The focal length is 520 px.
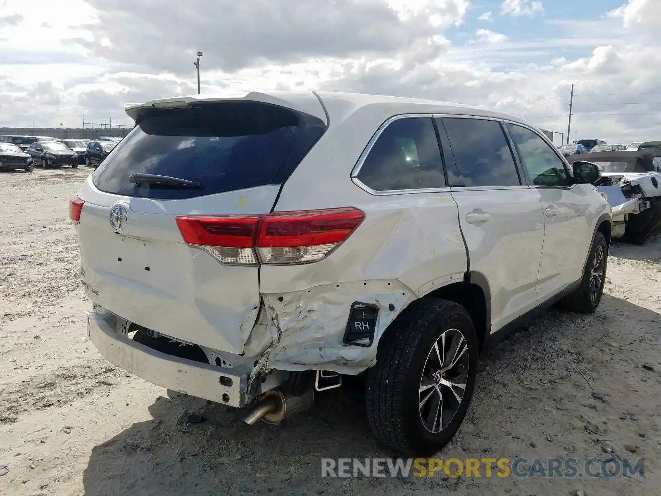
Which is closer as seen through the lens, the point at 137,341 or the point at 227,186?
the point at 227,186

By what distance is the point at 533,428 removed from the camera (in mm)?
3211

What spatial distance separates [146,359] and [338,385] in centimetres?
96

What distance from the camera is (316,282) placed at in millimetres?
2305

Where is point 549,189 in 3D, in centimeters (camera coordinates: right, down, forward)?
(170, -46, 405)

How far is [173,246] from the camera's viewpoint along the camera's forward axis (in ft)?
7.82

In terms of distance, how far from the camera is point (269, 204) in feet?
7.38

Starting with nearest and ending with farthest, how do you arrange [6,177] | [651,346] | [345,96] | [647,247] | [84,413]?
[345,96] → [84,413] → [651,346] → [647,247] → [6,177]

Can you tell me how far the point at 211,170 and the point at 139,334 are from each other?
1032 mm

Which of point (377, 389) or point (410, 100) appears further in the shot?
point (410, 100)

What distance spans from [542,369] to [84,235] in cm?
336

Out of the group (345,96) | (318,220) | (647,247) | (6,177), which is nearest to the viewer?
(318,220)

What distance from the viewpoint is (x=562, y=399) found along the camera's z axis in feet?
11.7

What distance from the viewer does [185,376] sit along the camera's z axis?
8.00 feet

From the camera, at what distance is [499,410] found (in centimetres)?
342

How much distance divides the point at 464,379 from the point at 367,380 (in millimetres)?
727

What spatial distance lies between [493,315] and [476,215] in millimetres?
717

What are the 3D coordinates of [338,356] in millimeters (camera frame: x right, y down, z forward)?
(39, 494, 2389)

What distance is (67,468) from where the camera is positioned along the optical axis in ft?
9.27

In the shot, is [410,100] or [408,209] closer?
[408,209]

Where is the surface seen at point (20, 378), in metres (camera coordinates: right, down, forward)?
(-2.24, 0.94, 3.77)

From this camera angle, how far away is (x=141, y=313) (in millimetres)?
2635

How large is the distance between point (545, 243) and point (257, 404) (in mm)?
2469
